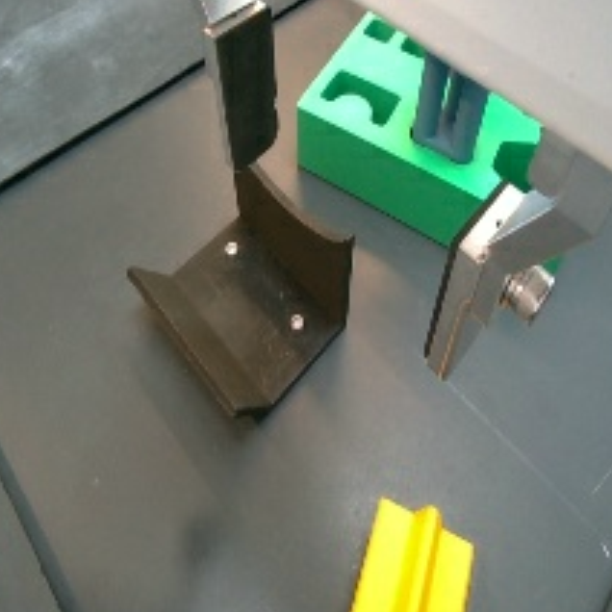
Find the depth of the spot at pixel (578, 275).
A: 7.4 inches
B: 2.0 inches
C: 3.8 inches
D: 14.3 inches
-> D
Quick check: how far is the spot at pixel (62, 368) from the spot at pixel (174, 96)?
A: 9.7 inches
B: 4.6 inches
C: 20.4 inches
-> A
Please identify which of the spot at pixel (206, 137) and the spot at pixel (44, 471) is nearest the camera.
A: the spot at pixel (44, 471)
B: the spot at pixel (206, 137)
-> A
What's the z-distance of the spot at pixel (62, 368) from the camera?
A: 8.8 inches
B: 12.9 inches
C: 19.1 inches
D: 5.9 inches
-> B
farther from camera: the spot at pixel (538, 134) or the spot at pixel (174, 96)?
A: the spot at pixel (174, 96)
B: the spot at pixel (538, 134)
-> A
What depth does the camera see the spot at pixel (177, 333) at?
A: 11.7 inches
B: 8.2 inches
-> A
